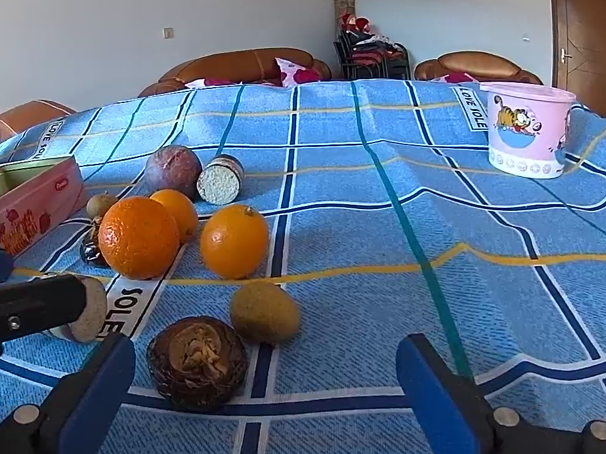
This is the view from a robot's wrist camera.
closer to viewer the large purple-brown round fruit @ (172, 168) vs the wrinkled dark brown fruit @ (196, 361)	wrinkled dark brown fruit
the small tan round fruit @ (264, 314) distance to camera (metres)	0.15
the small tan round fruit @ (264, 314)_width (metres)	0.03
the pink cartoon-printed tub @ (528, 116) camera distance (metres)	0.26
